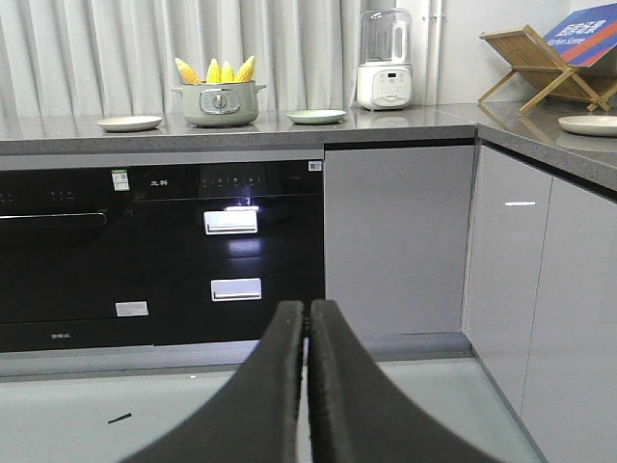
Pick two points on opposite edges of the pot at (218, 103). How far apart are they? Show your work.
True size ≈ 12.6 cm
Opposite edges: (218, 83), (219, 126)
Size in pixels = sqrt((219 - 218)^2 + (126 - 83)^2) = 43 px
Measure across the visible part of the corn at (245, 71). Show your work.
True size ≈ 8.7 cm
Opposite edges: (240, 81), (254, 58)
Size in pixels = sqrt((254 - 240)^2 + (81 - 58)^2) = 27 px
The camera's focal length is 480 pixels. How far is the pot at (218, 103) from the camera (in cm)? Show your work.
Distance from the camera = focal length * true size / size in pixels = 480 * 12.6 / 43 = 140.7 cm
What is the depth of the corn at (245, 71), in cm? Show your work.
Distance from the camera = focal length * true size / size in pixels = 480 * 8.7 / 27 = 154.7 cm
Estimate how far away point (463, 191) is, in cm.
149.2
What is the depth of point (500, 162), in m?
1.284
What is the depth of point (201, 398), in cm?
151.9
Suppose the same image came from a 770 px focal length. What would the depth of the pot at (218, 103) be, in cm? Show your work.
Distance from the camera = focal length * true size / size in pixels = 770 * 12.6 / 43 = 225.6 cm
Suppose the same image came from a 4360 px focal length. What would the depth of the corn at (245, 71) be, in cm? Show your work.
Distance from the camera = focal length * true size / size in pixels = 4360 * 8.7 / 27 = 1404.9 cm
